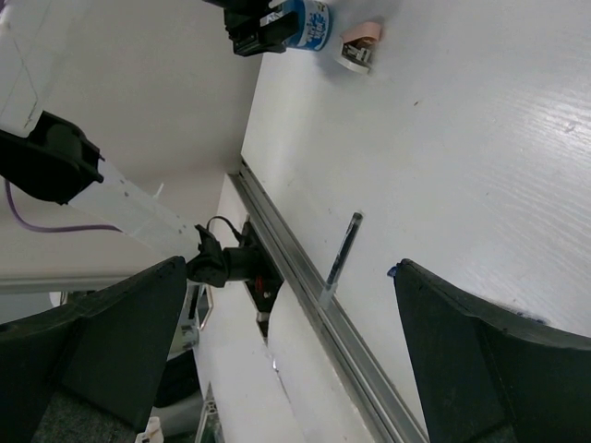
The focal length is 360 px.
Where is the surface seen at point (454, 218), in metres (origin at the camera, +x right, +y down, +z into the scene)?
(0.129, -0.001, 0.309)

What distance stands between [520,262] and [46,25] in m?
0.442

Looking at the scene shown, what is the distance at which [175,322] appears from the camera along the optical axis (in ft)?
0.451

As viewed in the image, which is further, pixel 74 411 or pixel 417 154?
pixel 417 154

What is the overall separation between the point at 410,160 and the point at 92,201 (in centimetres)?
37.7

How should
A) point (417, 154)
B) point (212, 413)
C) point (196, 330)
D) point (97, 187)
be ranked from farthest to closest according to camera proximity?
point (196, 330) > point (212, 413) > point (97, 187) > point (417, 154)

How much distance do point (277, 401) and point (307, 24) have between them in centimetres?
57.2

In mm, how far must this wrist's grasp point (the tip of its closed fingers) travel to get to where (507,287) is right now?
198

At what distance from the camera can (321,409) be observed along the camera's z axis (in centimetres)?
47.0

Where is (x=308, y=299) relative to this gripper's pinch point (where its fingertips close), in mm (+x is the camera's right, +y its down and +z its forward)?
(13, 98, 379)

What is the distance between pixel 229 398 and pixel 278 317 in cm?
35.2

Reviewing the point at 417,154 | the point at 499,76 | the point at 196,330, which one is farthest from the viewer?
the point at 196,330

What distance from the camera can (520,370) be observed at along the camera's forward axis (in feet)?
0.204

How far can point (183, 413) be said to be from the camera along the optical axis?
2436 mm

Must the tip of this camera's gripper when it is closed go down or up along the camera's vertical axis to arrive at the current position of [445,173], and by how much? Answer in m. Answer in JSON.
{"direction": "up", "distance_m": 0.060}

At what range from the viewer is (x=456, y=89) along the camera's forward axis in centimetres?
31.3

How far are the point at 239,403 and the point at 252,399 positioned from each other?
0.274ft

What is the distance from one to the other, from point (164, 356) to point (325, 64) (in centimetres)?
47.3

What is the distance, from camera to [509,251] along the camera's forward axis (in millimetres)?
266

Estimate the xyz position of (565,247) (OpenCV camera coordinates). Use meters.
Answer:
(0.171, 0.019, 0.233)

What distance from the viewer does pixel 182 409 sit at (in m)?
2.434

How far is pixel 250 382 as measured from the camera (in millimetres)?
701

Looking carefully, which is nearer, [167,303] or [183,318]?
[167,303]

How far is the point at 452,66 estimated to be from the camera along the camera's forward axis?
31.8 cm

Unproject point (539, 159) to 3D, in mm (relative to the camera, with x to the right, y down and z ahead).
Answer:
(165, -42, 250)

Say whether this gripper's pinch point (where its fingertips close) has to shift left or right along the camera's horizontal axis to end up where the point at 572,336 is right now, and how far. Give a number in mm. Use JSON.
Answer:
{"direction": "right", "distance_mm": 61}

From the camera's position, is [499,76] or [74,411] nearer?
[74,411]
